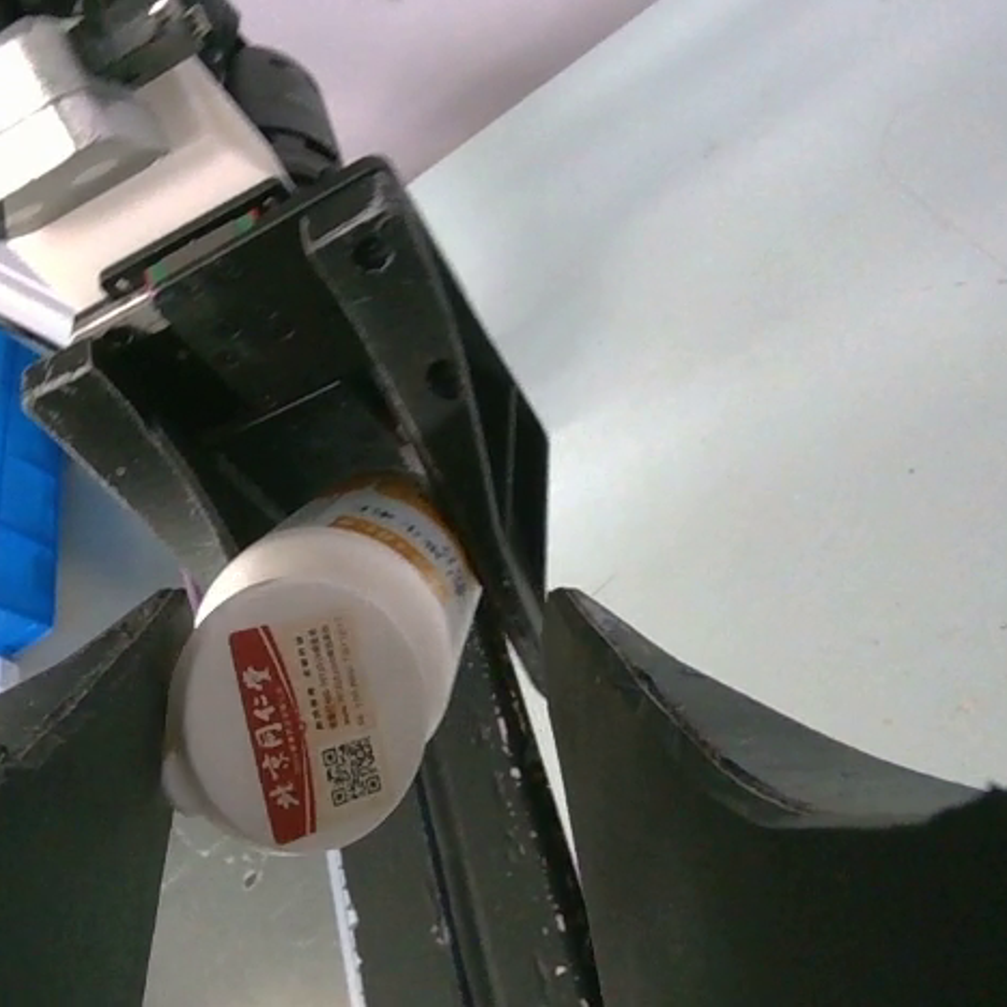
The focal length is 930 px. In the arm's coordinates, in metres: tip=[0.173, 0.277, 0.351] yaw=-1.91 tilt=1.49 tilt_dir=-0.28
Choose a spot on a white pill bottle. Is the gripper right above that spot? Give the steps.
White pill bottle: pixel (313, 678)
Going straight down, the gripper lands at: (827, 904)
Gap right in the picture ≈ -0.004 m
Gap up in the picture ≈ -0.014 m (measured parallel to the ground, though from here the point appears above the landing spot)
Picture right, in the arm's axes = (cos(yaw), sin(yaw)) = (cos(-1.91), sin(-1.91)) = (-0.333, -0.943)
Picture up, in the arm's axes = (-sin(yaw), cos(yaw)) = (0.943, -0.333)
Move = gap right × picture right + gap up × picture up = -0.004 × (-0.333, -0.943) + (-0.014) × (0.943, -0.333) = (-0.012, 0.008) m
Goal = tip + move = (0.173, 0.277) + (-0.012, 0.008) = (0.161, 0.285) m
Distance to move = √((-0.012)² + 0.008²) = 0.014 m
Lined up (within 0.02 m)? 0.014 < 0.02, so yes
